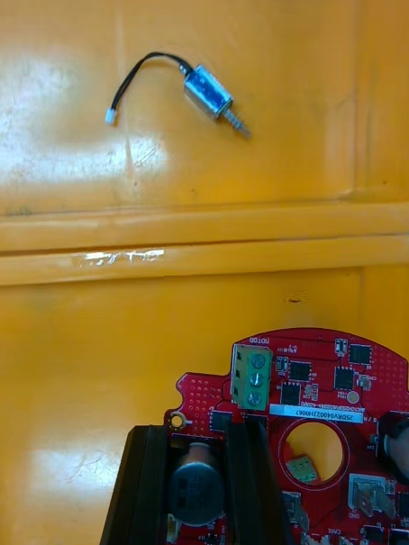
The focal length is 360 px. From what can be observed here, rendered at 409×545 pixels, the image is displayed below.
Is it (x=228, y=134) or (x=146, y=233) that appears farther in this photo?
(x=228, y=134)

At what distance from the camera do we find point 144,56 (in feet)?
0.73

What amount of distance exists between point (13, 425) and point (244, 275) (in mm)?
206

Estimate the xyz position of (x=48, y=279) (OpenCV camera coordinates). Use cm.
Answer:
(-8.0, 0.4, 18.0)

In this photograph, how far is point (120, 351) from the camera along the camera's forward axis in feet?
0.83

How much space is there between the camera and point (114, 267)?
0.18m

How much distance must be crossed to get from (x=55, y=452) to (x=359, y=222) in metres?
0.27

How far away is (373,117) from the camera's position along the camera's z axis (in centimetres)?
21.3

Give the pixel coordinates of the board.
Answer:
(306, 411)

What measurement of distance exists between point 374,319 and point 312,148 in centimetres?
12.1

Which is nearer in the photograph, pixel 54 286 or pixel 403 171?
pixel 403 171

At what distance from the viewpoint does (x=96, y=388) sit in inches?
10.17

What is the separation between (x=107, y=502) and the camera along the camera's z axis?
0.898 feet

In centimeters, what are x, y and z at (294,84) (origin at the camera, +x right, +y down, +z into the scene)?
(5.8, -12.2, 22.6)

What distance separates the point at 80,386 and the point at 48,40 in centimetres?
23.5

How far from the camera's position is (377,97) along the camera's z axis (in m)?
0.21

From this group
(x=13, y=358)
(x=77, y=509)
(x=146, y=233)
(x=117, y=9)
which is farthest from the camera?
(x=77, y=509)

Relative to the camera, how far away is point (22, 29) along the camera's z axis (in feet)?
0.71
